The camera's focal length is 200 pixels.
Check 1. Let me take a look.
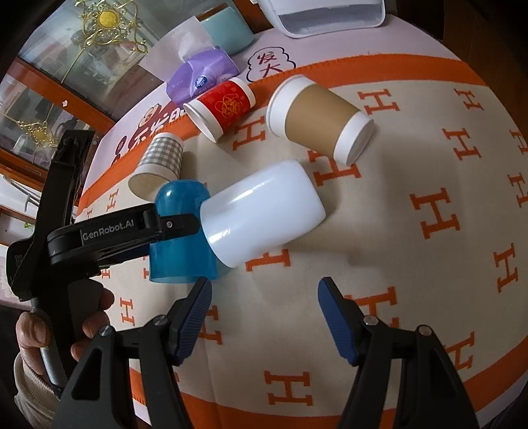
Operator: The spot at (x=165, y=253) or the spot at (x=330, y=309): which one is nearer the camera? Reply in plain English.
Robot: The spot at (x=330, y=309) sits closer.
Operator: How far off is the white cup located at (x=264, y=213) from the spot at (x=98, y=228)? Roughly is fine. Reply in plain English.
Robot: About 114mm.
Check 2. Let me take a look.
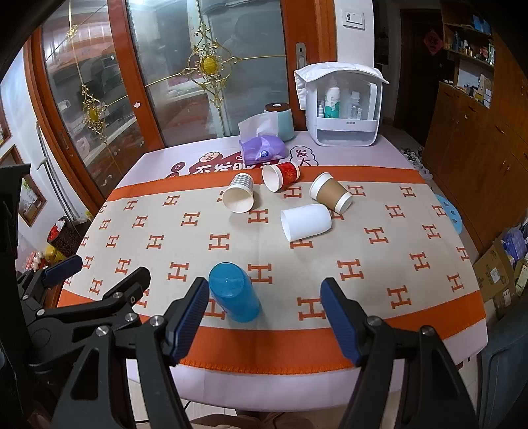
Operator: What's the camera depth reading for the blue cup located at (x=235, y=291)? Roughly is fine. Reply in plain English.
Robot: Roughly 251mm from the viewpoint.
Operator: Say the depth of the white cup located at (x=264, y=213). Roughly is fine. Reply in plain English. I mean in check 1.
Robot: Its depth is about 148mm.
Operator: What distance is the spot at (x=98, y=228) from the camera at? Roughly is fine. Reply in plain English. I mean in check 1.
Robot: Somewhere near 90mm.
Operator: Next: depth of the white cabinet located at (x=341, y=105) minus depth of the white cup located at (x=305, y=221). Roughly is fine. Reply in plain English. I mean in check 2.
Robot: by 179mm
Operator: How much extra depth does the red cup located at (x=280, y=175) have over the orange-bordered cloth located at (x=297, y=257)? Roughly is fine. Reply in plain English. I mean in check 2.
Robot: The red cup located at (x=280, y=175) sits 89mm further back.
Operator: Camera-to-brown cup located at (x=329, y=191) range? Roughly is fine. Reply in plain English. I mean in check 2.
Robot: That's 427mm.
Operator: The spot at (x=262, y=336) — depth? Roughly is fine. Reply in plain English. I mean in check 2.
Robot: 298mm.
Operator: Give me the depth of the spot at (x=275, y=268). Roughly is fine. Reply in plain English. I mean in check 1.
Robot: The depth is 188mm.
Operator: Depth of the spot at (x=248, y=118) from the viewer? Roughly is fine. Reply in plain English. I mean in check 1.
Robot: It's 252mm away.
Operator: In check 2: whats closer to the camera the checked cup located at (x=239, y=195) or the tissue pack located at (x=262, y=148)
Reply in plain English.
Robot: The checked cup is closer.
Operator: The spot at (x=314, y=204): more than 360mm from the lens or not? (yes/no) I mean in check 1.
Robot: No.
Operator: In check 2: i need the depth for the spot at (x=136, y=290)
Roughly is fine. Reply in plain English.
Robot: Roughly 117mm from the viewpoint.
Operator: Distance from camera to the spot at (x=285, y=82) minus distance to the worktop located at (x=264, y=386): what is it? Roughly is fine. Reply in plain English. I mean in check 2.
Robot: Roughly 422mm.
